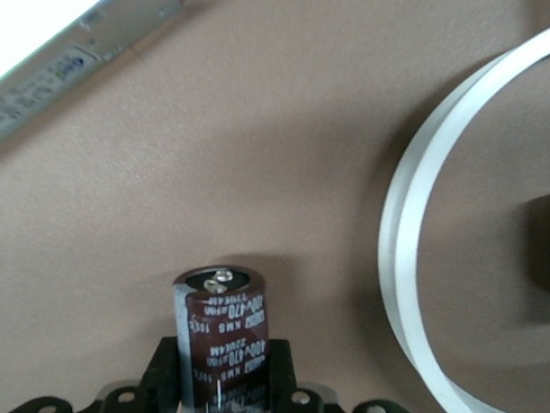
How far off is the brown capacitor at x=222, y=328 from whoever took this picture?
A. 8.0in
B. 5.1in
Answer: B
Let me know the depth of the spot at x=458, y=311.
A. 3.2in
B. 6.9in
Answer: B
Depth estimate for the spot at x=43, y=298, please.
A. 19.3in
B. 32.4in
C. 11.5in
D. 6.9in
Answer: D
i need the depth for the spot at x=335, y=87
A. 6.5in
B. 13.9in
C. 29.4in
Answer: A
